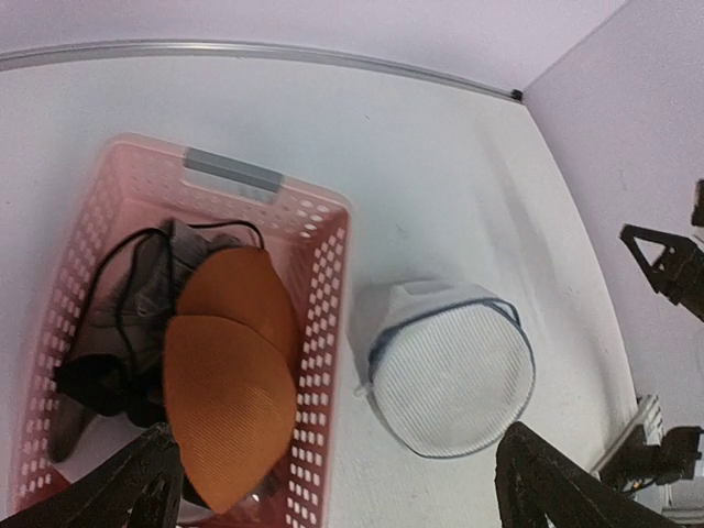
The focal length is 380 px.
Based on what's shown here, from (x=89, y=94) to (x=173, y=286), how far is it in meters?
0.26

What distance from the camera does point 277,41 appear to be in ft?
1.59

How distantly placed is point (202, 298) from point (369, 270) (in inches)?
7.53

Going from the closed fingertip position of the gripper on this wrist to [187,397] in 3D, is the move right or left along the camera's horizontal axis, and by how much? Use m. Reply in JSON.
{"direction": "left", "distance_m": 0.087}

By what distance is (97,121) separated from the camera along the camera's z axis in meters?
0.32

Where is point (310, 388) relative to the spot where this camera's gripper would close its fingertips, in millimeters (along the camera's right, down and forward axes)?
(-24, 50, 190)

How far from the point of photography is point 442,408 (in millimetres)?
329

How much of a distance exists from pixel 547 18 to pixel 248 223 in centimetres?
67.2

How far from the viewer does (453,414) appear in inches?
12.92

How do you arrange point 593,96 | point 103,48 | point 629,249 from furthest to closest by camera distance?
point 593,96 → point 103,48 → point 629,249

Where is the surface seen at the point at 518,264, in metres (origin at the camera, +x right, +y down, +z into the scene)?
(0.257, 0.009, 0.510)

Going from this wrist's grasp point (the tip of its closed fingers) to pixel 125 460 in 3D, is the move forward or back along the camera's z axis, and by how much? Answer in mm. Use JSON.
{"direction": "back", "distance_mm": 25}

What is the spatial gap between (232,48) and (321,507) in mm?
525

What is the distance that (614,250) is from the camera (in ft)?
2.10

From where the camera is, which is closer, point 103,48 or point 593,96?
point 103,48

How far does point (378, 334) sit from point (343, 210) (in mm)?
124

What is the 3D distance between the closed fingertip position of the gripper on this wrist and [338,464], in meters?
0.25

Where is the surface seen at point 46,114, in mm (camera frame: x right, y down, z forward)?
(-319, -154, 296)

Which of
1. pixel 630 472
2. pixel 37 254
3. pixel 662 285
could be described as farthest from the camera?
pixel 630 472

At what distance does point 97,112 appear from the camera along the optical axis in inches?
12.77

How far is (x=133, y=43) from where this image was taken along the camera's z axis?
383 mm

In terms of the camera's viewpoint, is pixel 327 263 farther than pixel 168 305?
Yes

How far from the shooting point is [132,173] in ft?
0.88

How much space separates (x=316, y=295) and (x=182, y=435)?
17.0cm

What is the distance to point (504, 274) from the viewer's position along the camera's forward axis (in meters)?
0.49

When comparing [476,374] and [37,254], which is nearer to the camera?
[37,254]

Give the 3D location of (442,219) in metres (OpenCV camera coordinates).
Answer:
(0.128, -0.050, 0.472)
